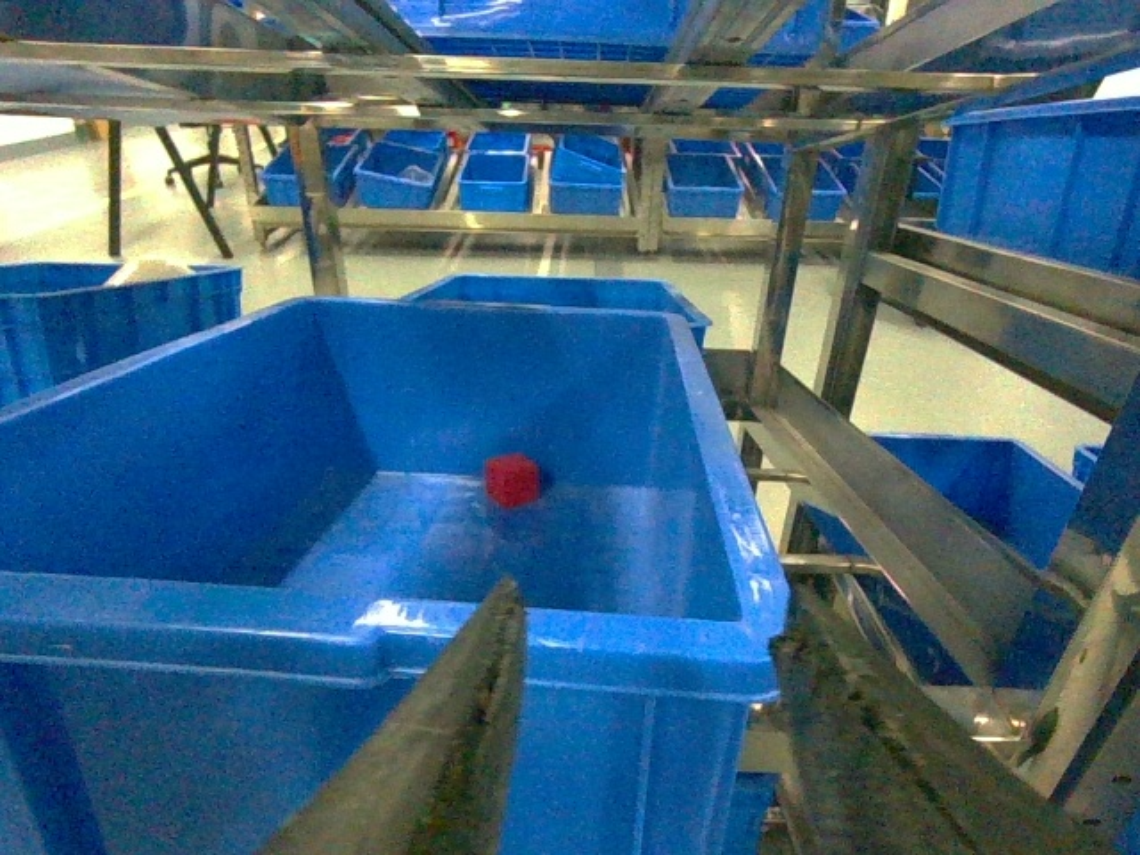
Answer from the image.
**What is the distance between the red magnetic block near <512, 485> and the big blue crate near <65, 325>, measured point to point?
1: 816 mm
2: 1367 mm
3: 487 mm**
3: 487 mm

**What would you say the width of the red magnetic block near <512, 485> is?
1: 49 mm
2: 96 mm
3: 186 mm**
1: 49 mm

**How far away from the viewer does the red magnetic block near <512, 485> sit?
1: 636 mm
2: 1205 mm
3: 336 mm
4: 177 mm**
1: 636 mm

